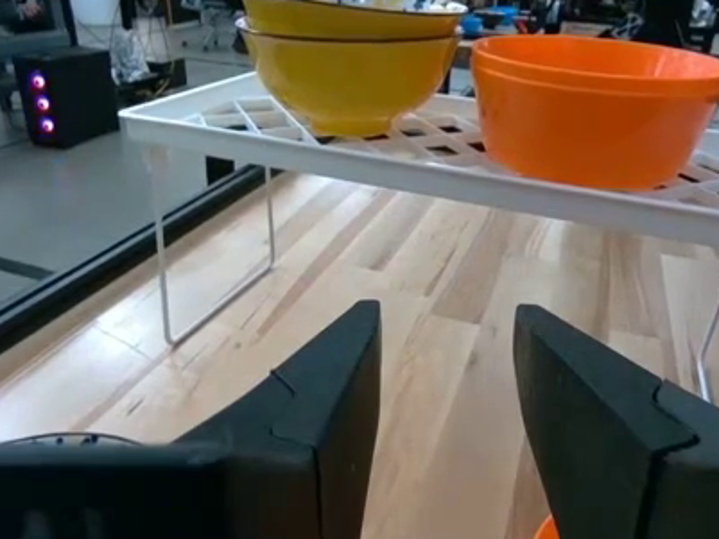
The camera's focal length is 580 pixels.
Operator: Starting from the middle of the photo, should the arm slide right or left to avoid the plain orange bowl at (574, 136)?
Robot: left
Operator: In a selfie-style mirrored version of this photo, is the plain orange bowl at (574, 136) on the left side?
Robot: yes
